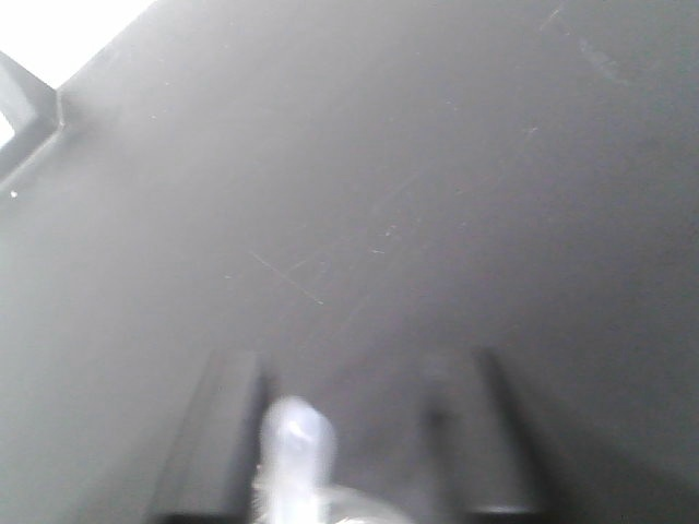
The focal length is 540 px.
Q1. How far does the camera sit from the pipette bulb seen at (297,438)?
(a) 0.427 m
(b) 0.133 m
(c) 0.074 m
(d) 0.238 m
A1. d

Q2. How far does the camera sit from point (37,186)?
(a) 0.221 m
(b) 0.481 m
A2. b

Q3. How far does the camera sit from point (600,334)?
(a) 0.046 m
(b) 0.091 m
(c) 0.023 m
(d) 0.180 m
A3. d

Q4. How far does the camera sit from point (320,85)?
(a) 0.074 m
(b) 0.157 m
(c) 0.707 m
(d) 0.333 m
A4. d

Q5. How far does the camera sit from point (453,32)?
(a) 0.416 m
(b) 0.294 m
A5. b

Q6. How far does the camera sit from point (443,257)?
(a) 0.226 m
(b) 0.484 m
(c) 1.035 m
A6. a

